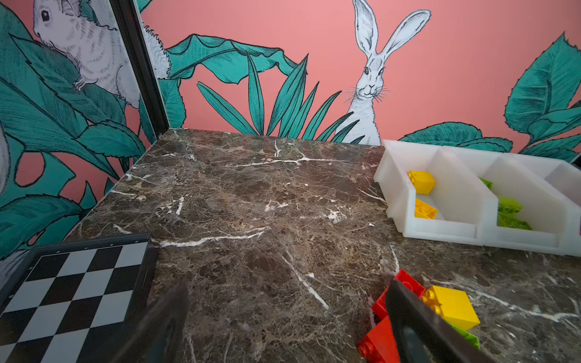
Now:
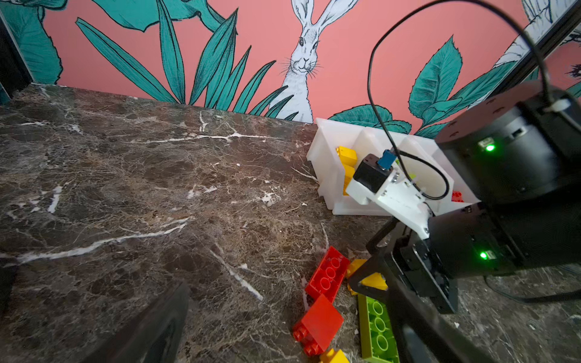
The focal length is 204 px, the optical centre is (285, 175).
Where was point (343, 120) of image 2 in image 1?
[417, 140]
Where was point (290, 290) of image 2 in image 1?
[356, 306]
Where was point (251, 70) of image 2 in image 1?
[319, 101]
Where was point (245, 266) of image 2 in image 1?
[312, 275]
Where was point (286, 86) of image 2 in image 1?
[351, 112]
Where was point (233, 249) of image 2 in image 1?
[302, 258]
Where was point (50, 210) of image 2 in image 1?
[177, 213]
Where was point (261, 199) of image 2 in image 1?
[327, 216]
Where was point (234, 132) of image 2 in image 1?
[303, 156]
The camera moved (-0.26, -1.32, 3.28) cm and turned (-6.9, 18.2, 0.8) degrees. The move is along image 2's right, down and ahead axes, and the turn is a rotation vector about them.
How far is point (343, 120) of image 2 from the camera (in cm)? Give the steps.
Match in image 1: (417, 140)
Lens distortion: small
Without the rotation = (417, 140) rotated by (6.9, -18.2, -0.8) degrees = (340, 119)
Parallax in x = 340 − 343 = -3 px, too small to triangulate
Estimated depth ≈ 62.1 cm
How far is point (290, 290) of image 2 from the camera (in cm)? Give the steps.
Match in image 1: (356, 306)
Lens distortion: small, but non-square pixels can throw off triangulation
Estimated depth ≈ 24.9 cm
